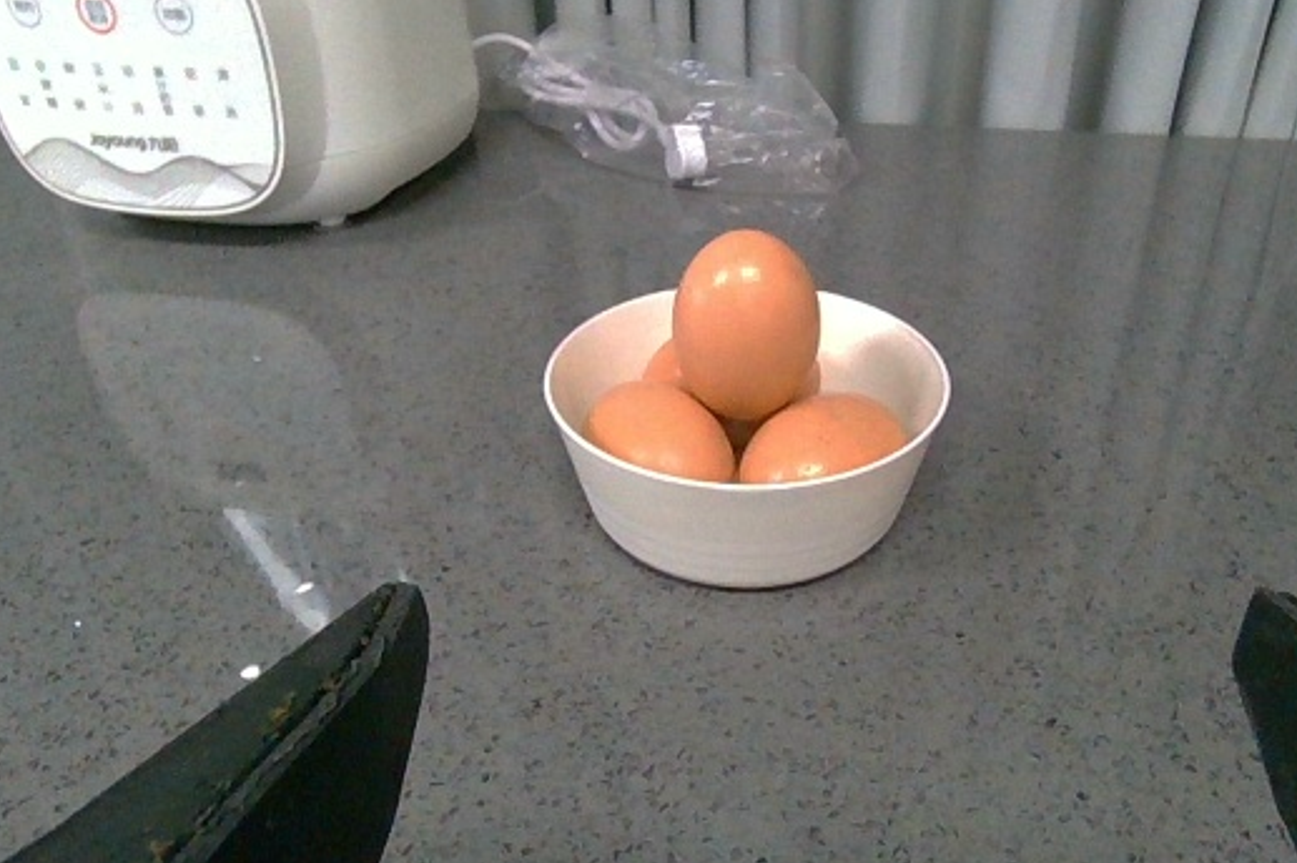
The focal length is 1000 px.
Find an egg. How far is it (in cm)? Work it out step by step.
Pixel: (746, 312)
Endpoints: (746, 229), (746, 420)
Span in the image = 420 − 229 = 191 px
Physical span ≈ 5.5 cm
Distance from the camera = focal length × physical span ÷ span in the image = 1000 × 5.5 ÷ 191 = 28.8 cm
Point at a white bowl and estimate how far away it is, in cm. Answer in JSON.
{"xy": [718, 533], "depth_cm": 26.3}
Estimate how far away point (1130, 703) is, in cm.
25.0
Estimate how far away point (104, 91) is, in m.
0.452
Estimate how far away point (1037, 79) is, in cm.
68.4
